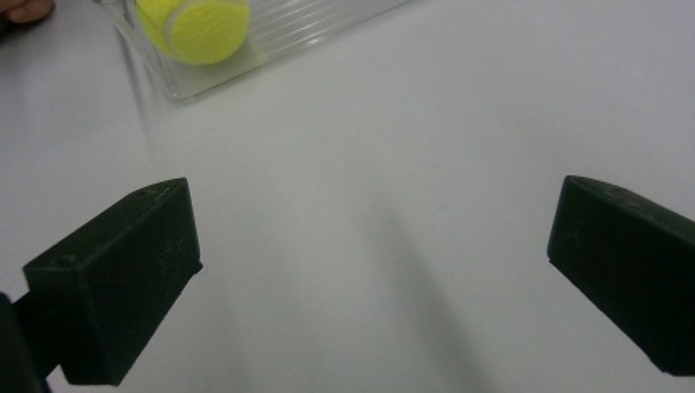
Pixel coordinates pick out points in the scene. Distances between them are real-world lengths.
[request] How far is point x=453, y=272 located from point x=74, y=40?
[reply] Somewhere around 33.6 cm.
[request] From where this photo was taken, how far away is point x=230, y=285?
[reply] The camera is 18.0 cm from point x=230, y=285.
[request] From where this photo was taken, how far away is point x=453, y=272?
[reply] It's 17.1 cm away.
